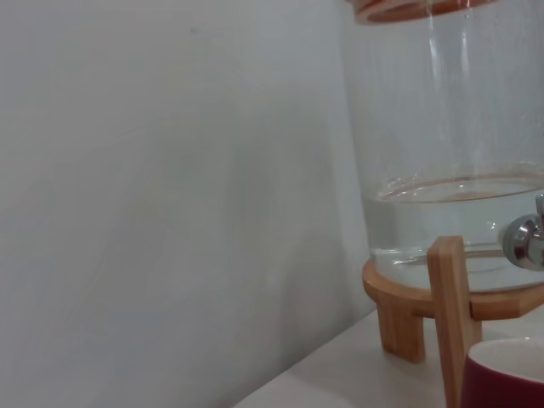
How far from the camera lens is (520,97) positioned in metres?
0.32

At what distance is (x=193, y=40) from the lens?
1.353 feet

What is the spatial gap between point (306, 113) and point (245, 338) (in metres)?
0.22

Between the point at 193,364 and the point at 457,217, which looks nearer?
the point at 457,217

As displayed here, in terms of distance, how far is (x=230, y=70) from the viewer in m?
0.44

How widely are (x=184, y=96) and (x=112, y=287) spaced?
0.511 ft

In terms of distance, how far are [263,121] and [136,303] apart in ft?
0.64

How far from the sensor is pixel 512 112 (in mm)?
324

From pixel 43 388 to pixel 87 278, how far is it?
73mm

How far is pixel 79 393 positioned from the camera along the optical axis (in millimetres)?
350

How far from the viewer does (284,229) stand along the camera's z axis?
1.596 ft

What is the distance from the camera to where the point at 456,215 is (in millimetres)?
321

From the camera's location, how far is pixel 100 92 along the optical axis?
358mm

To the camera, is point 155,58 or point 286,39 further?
point 286,39

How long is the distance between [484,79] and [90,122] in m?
0.26

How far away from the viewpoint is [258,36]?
46.2 centimetres

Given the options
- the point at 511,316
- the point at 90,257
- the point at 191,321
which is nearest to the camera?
the point at 511,316

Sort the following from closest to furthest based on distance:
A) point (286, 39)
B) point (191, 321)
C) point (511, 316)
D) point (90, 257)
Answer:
point (511, 316)
point (90, 257)
point (191, 321)
point (286, 39)

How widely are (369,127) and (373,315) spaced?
0.25 metres

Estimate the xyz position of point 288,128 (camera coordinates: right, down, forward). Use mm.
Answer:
(21, -73, 489)

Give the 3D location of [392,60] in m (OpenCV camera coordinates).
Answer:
(0.086, -0.100, 0.356)

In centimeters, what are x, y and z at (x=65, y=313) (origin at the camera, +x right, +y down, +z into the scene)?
(-13.1, 7.0, 34.3)
